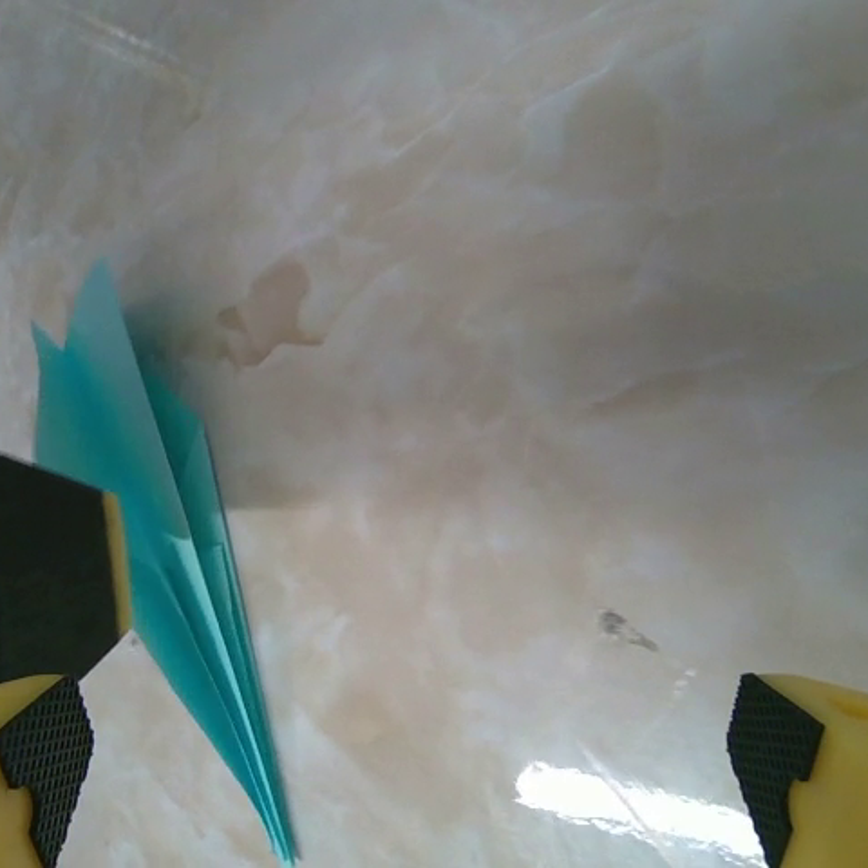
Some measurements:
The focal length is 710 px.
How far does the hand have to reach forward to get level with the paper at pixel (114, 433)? 14.3 cm.
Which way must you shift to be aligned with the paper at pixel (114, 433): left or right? Left.
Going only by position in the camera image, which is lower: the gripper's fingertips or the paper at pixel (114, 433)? The gripper's fingertips.
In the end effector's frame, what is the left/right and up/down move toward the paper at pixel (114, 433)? 9.6 cm left / 2.7 cm down.
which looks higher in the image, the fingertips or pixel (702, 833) The fingertips.
